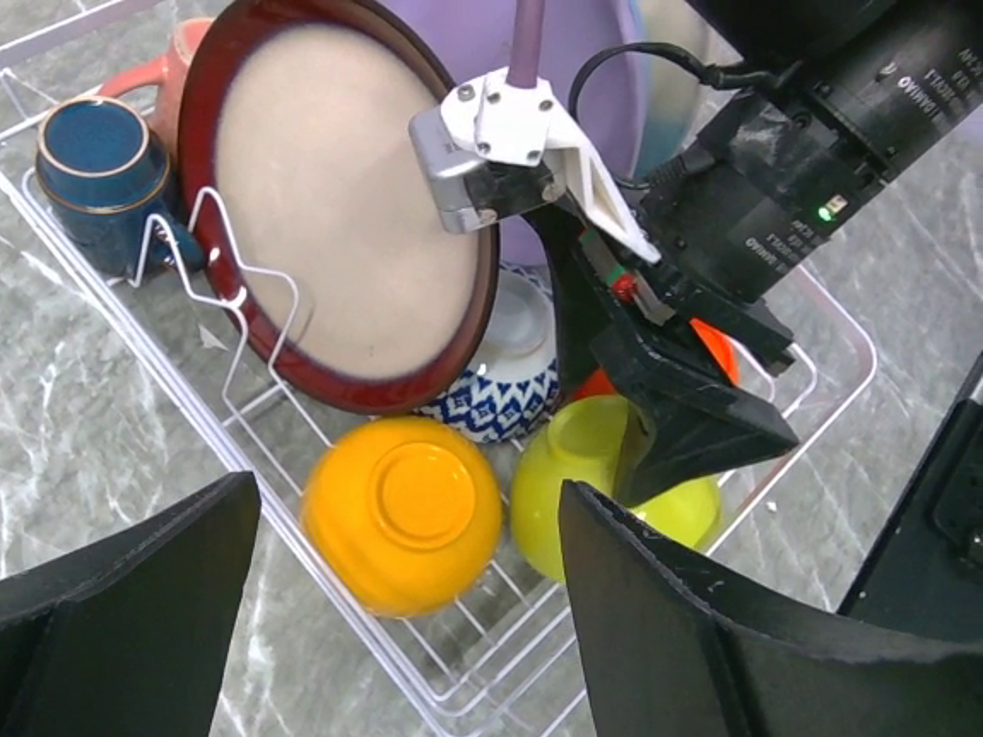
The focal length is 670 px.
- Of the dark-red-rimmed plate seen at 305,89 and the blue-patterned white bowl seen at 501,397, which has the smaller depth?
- the dark-red-rimmed plate
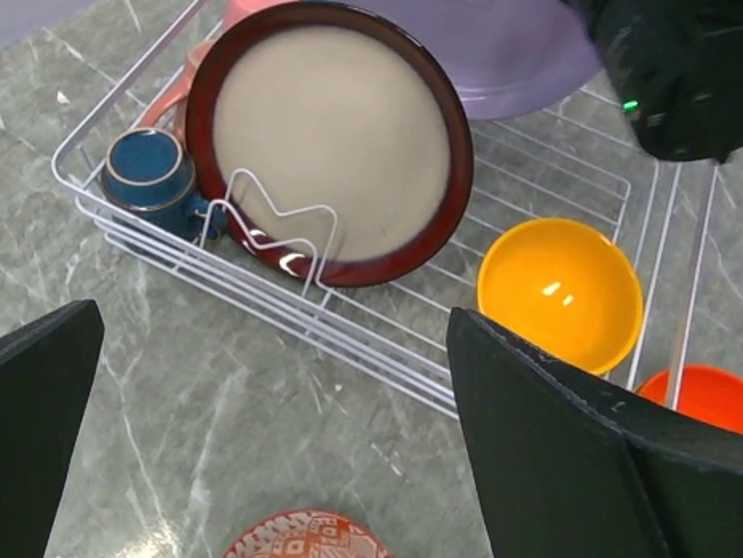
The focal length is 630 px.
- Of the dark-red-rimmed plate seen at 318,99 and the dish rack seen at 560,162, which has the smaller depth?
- the dark-red-rimmed plate
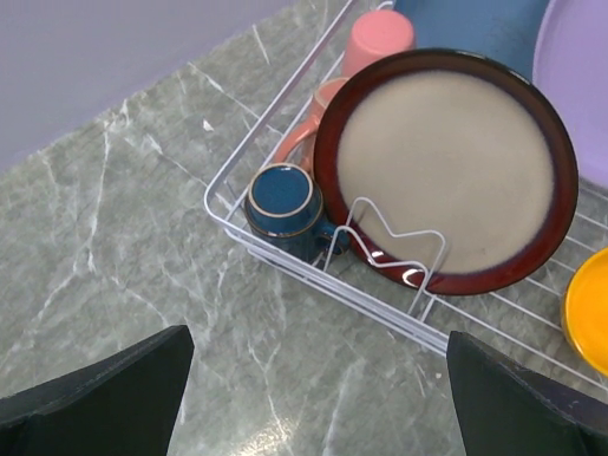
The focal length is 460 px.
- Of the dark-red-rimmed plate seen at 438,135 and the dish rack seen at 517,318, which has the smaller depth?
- the dark-red-rimmed plate
